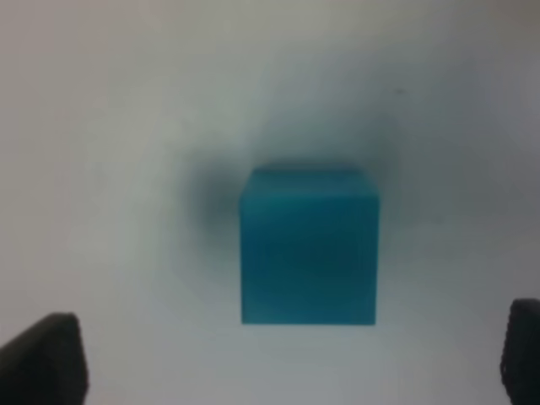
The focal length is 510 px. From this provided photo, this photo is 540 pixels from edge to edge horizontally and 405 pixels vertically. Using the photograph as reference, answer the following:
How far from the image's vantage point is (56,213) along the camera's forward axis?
0.19 meters

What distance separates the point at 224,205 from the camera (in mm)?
186

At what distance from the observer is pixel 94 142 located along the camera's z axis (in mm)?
185

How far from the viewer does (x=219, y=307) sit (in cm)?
19.1

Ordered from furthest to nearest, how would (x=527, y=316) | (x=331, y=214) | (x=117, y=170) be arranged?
(x=117, y=170)
(x=331, y=214)
(x=527, y=316)

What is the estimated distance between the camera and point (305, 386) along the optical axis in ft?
0.64

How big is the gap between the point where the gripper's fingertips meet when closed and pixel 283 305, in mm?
30

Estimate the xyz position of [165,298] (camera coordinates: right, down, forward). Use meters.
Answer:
(-0.040, 0.035, 0.192)

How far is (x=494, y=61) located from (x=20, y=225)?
0.17 m

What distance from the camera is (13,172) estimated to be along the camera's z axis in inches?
7.43

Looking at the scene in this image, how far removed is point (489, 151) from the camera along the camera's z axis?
175 millimetres

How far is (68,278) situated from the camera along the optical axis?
7.65 inches

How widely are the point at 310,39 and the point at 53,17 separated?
0.09 metres

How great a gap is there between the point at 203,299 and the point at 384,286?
0.07 meters

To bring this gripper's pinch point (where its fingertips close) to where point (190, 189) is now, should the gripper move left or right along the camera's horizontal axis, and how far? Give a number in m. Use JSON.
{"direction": "left", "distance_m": 0.032}

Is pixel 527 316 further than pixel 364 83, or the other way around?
pixel 364 83

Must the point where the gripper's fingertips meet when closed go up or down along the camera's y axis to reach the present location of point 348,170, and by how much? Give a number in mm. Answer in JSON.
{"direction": "up", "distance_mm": 42}

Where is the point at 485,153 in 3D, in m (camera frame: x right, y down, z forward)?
(0.072, -0.017, 0.176)

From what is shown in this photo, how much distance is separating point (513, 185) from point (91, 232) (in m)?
0.15

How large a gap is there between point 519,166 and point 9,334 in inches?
7.73

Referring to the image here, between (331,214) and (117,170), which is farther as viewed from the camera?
(117,170)

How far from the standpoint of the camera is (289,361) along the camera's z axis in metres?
0.19

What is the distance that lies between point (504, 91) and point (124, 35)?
0.422 feet

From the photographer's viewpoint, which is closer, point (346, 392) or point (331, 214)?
point (331, 214)

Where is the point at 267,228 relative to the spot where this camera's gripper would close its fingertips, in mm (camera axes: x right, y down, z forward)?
(-4, -23, 27)

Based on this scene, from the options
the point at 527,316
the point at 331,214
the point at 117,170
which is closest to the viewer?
the point at 527,316

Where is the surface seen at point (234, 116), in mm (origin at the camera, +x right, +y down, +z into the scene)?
(-13, -30, 180)
